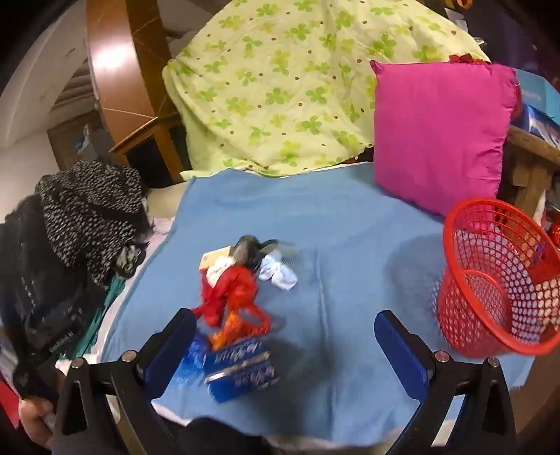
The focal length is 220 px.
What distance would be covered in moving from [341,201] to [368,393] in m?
0.459

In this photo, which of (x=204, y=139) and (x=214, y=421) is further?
(x=204, y=139)

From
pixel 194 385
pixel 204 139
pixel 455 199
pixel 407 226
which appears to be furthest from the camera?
pixel 204 139

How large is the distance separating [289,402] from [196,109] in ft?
3.811

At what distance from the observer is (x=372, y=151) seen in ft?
2.656

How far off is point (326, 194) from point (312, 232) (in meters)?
0.183

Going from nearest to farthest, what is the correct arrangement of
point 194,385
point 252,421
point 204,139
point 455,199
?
point 252,421, point 194,385, point 455,199, point 204,139

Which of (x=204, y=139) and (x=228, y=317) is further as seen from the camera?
(x=204, y=139)

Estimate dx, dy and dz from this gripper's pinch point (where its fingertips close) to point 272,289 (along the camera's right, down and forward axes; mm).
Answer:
(-20, 38, 244)

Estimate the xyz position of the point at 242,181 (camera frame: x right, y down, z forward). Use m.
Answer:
(-0.150, -0.238, 0.754)

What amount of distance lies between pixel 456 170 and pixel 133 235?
0.954m

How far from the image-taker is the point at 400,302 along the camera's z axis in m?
0.285

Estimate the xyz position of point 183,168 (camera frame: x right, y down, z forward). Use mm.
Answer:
(-549, -432, 1033)

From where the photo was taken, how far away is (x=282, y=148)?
2.870 ft

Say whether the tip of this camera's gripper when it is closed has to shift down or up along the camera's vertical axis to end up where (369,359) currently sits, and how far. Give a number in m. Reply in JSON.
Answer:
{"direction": "down", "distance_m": 0.109}

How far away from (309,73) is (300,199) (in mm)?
703

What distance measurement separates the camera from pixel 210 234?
59.5 cm

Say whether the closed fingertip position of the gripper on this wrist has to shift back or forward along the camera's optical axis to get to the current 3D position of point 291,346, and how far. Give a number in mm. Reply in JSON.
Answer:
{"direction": "forward", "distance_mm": 151}

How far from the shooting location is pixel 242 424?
20.8 cm

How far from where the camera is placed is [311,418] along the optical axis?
0.649 feet

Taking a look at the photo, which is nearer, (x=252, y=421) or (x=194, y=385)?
(x=252, y=421)

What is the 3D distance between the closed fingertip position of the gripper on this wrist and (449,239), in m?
0.188

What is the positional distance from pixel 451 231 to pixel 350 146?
2.536 ft

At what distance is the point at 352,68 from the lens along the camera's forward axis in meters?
0.582

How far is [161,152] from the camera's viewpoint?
36.22 inches

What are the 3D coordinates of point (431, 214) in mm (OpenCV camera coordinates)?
(341, -75, 409)

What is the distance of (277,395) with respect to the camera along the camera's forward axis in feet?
0.755
